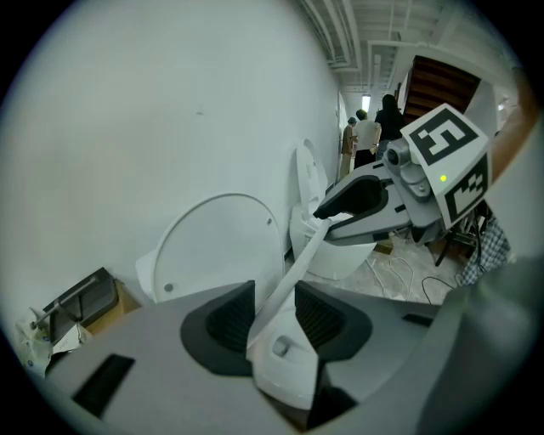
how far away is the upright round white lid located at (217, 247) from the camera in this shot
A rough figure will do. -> approximately 0.23 meters
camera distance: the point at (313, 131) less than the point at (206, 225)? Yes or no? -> no
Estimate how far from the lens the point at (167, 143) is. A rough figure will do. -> approximately 0.27 meters
